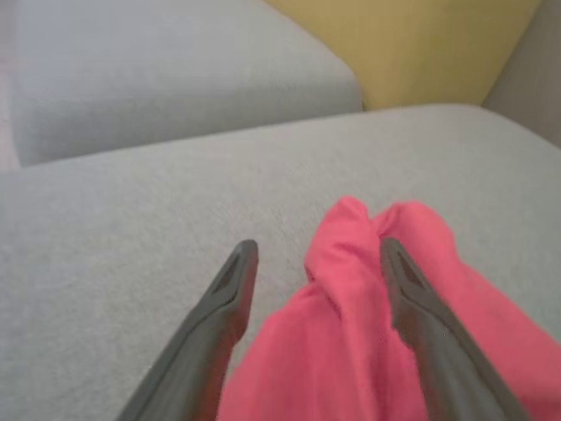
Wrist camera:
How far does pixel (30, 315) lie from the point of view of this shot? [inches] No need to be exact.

7

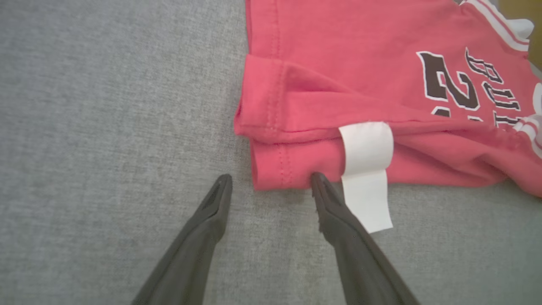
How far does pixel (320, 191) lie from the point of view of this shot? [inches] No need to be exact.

4

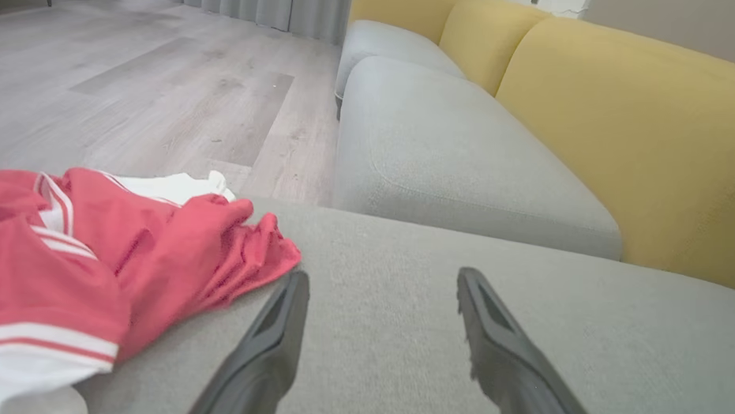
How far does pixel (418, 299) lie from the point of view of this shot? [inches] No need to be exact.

14

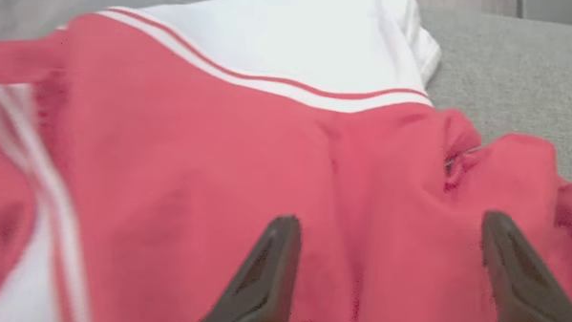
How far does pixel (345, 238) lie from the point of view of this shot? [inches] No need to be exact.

5

